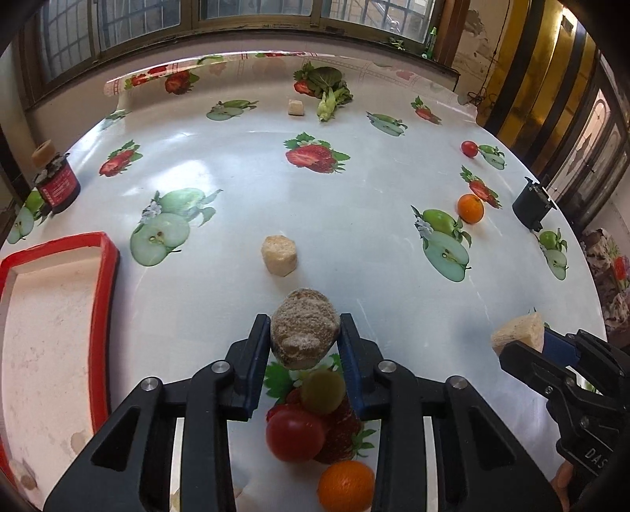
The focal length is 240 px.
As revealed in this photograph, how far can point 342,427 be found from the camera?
0.121m

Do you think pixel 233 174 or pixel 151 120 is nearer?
pixel 233 174

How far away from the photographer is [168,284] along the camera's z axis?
16.1 centimetres

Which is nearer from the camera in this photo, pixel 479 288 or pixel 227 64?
pixel 479 288

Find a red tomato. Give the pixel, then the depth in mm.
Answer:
(295, 433), 98 mm

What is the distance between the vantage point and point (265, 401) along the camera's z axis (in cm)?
12.7

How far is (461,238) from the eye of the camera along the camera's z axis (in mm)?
222

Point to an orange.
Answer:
(347, 486)

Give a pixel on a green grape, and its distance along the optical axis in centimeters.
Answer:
(323, 392), 11.6 centimeters

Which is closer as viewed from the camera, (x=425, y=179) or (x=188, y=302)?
(x=188, y=302)

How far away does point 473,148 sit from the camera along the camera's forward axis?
1.088 feet

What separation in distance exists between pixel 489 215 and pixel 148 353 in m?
0.399

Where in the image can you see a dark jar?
[57,185]

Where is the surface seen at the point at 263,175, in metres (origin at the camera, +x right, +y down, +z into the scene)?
(-0.041, -0.085, 0.237)

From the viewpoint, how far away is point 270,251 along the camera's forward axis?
16.3 centimetres

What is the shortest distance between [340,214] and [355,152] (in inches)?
4.65

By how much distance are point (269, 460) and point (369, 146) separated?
0.348 metres

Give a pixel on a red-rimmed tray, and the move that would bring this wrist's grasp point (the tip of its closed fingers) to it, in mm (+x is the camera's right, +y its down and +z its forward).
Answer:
(104, 335), offset (-136, 18, -12)

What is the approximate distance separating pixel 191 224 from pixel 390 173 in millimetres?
225

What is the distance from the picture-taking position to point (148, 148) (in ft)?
0.855

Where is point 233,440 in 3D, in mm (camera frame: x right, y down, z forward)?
(-41, 108, 110)

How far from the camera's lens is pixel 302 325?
0.346 feet

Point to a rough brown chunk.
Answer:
(305, 339)
